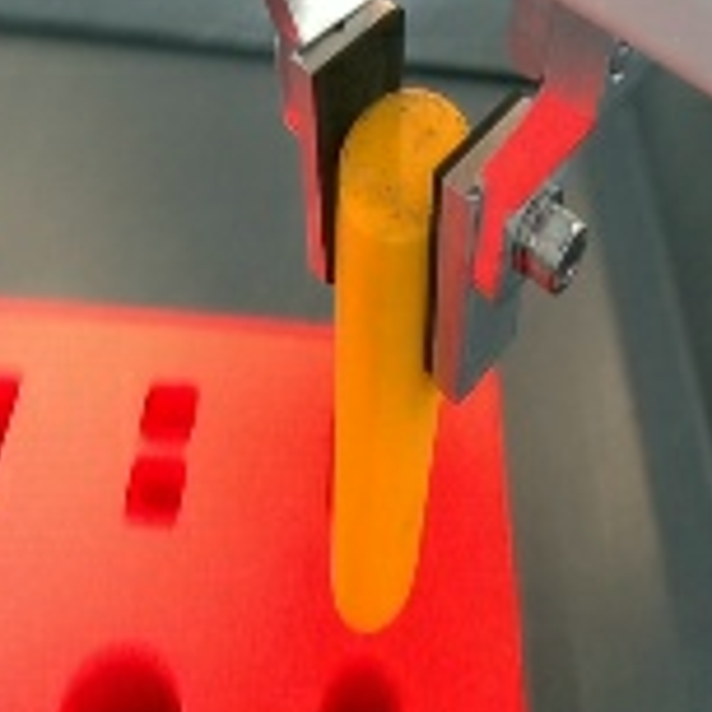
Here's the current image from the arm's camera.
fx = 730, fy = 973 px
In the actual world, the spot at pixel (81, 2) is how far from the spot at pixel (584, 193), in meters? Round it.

0.32 m

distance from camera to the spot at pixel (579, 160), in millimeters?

432 mm

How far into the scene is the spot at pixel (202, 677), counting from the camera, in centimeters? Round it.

21 cm

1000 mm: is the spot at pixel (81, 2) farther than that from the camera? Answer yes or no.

no

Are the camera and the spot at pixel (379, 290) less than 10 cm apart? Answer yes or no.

no

